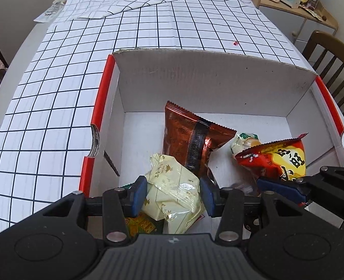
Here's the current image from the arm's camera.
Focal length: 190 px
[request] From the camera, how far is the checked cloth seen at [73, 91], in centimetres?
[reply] 29.7
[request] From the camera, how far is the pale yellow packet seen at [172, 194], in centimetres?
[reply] 13.9
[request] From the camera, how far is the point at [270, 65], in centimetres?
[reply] 20.4
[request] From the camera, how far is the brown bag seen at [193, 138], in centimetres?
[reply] 19.1
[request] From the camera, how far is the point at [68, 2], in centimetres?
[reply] 46.7
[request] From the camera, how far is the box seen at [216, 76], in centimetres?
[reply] 22.5
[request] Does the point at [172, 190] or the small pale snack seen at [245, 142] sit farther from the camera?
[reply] small pale snack seen at [245, 142]
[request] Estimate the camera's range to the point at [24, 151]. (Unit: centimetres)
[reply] 23.8
